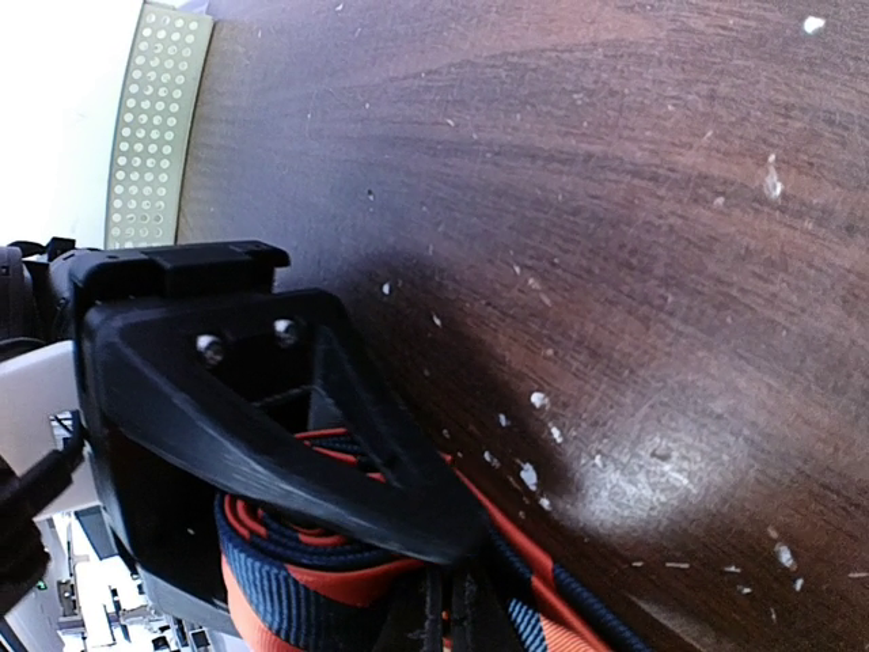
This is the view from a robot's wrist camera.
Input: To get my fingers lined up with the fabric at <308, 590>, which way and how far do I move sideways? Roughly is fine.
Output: left: 1 in
